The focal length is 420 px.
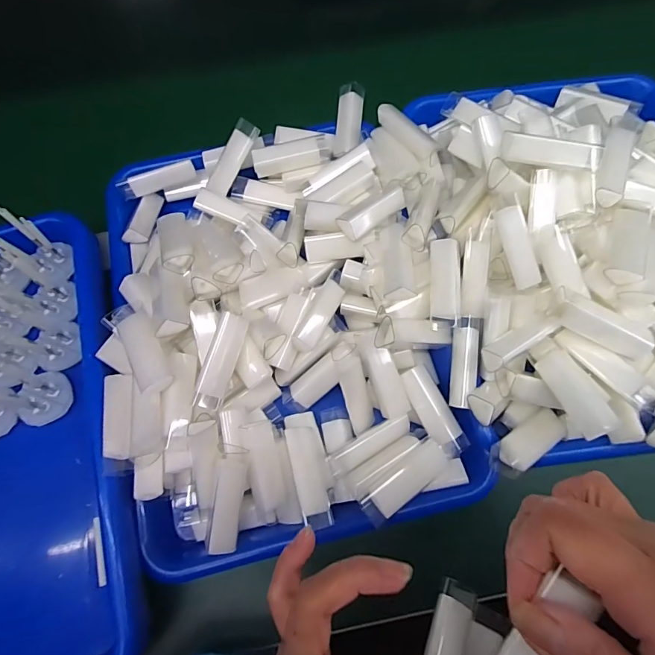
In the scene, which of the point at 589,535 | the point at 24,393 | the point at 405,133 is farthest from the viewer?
the point at 405,133

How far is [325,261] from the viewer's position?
1.106 feet

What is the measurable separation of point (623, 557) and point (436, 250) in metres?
0.20

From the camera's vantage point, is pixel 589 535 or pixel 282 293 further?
pixel 282 293

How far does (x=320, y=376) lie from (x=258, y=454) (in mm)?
73

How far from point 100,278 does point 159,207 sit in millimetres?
84

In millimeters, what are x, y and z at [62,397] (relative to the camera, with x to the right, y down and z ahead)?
(-189, 50, 300)

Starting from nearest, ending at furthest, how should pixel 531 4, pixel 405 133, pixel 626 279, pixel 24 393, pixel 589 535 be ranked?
1. pixel 589 535
2. pixel 626 279
3. pixel 24 393
4. pixel 405 133
5. pixel 531 4

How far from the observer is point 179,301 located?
0.967 ft

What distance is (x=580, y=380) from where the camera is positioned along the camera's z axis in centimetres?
26.7

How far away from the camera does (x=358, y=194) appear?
0.34 m

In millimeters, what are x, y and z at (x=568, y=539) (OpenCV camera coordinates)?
(84, 74, 149)

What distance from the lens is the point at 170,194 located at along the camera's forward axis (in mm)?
375

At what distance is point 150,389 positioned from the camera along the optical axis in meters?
0.27

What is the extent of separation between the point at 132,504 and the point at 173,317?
0.398 feet

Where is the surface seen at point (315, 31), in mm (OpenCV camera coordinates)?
(-20, -502, 698)

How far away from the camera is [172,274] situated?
30.3cm

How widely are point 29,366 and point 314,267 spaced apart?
0.737 ft

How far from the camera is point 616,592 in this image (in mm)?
138

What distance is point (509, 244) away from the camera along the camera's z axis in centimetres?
28.1

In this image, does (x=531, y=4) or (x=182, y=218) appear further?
(x=531, y=4)

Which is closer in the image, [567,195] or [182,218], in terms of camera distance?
[567,195]

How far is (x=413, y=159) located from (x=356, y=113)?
0.248 feet
